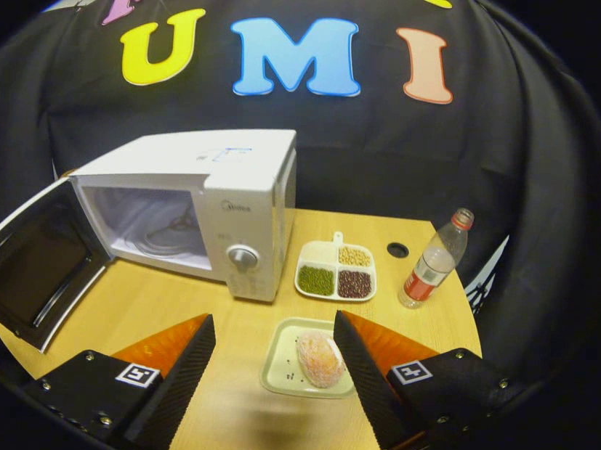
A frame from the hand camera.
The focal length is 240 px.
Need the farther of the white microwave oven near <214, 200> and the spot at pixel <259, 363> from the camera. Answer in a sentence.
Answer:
The spot at pixel <259, 363> is farther.
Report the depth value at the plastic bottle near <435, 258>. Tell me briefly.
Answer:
Maybe 29.5 centimetres.
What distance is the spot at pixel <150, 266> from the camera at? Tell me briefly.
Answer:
41.7 centimetres from the camera.
